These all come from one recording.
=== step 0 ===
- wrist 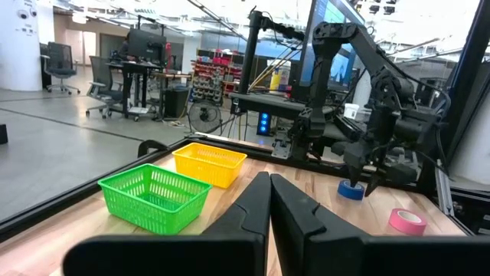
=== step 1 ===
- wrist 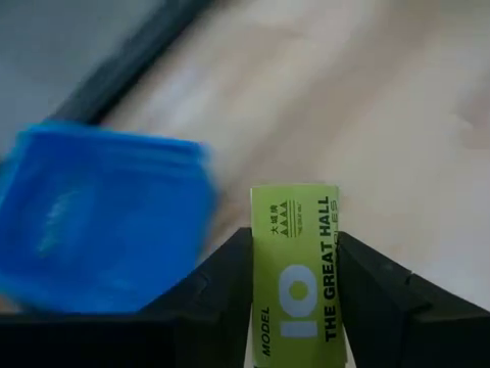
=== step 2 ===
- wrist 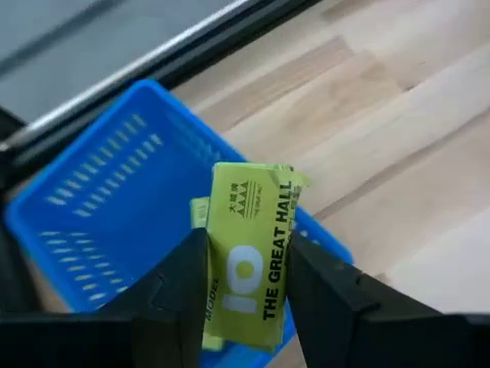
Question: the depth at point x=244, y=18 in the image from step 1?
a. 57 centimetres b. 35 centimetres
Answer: b

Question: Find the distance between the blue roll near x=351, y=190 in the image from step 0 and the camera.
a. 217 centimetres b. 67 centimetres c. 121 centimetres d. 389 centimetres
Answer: b

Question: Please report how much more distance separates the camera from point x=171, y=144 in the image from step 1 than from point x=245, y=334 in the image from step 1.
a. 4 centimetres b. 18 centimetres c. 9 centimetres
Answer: b

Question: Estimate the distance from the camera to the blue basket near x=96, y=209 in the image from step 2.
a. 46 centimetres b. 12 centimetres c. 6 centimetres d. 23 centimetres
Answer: d

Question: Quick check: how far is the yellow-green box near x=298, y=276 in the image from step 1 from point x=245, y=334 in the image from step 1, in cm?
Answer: 2 centimetres

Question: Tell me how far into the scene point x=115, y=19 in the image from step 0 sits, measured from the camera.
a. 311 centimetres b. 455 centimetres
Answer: b

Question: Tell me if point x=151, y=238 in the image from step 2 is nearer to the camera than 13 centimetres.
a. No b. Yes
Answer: a

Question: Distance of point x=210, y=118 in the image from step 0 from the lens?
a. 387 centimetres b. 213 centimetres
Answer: a

